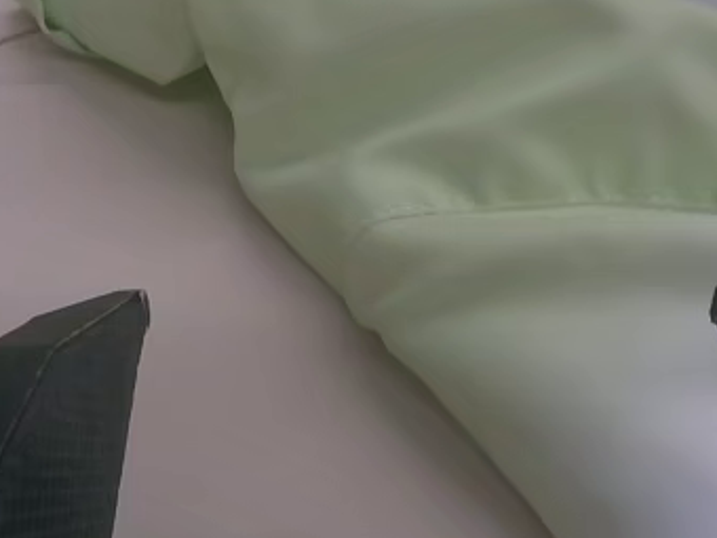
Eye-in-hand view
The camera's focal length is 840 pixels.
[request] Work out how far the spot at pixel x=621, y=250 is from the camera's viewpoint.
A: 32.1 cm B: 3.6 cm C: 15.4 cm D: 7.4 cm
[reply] C: 15.4 cm
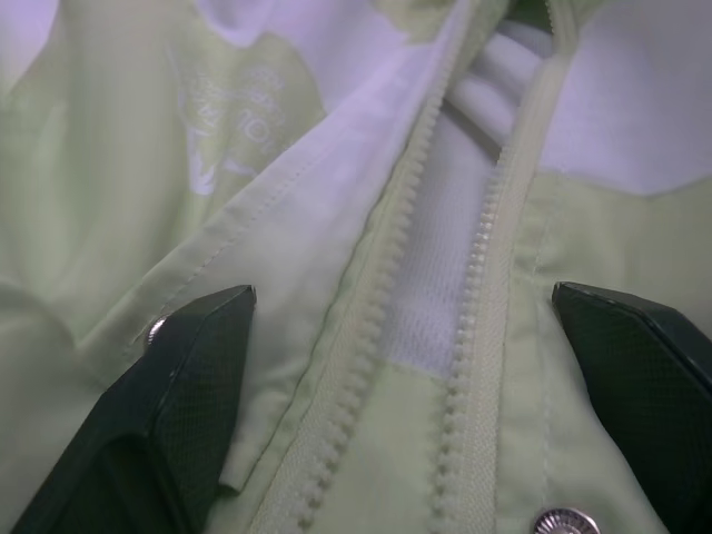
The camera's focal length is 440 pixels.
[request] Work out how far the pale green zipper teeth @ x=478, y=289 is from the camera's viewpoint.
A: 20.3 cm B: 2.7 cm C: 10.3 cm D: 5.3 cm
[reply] C: 10.3 cm
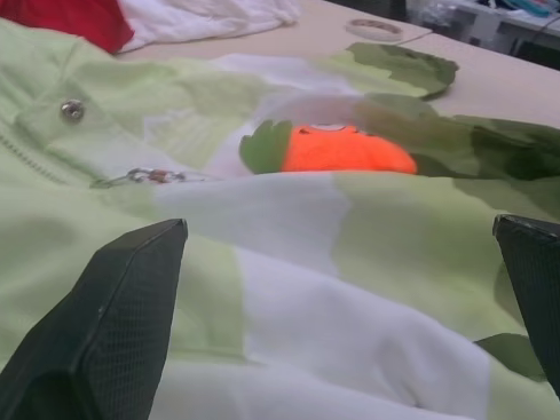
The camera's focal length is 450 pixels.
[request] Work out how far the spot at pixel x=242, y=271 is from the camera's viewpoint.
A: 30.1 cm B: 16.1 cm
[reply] B: 16.1 cm
